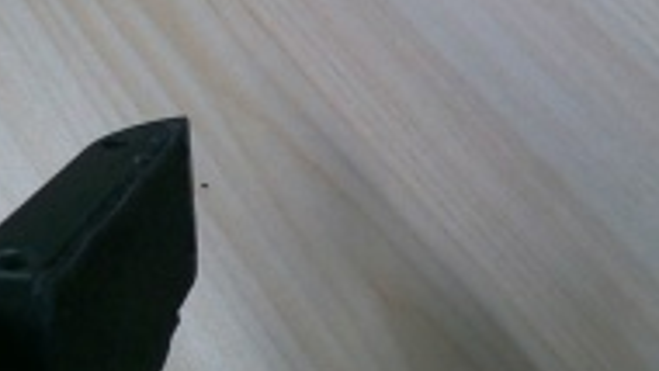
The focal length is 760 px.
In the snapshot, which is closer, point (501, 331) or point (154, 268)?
point (154, 268)

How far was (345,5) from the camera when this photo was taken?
15.6 centimetres

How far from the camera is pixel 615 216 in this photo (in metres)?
0.14

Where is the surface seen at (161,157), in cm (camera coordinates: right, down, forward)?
(-1.9, -0.3, 8.9)

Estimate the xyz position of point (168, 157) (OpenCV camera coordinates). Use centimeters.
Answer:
(-1.9, -0.3, 9.0)

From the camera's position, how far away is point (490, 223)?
5.58 inches

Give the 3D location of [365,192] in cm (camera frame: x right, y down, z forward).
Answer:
(0.7, 0.1, 14.7)

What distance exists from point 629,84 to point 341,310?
0.232 feet

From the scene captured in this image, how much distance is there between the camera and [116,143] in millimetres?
91

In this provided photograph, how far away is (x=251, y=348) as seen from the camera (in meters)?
0.14

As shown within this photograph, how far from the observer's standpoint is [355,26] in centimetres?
15.5

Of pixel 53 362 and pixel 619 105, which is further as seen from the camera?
pixel 619 105

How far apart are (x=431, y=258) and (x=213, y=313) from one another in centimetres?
4.2

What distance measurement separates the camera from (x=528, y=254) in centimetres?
13.9

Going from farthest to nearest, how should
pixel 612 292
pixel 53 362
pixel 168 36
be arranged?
pixel 168 36 → pixel 612 292 → pixel 53 362

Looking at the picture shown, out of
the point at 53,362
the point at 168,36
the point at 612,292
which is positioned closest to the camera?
the point at 53,362

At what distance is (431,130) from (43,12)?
89mm

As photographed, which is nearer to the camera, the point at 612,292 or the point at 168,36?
the point at 612,292

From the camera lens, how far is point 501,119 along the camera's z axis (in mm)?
145

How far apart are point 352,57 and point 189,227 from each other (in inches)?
2.68

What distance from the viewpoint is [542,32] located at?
0.485ft
